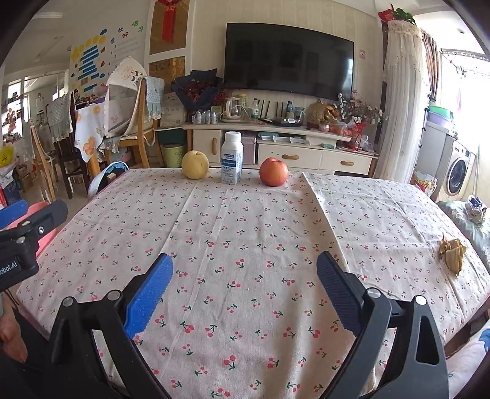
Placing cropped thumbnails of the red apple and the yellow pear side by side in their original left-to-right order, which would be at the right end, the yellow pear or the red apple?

the red apple

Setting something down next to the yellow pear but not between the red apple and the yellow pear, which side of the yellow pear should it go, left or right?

left

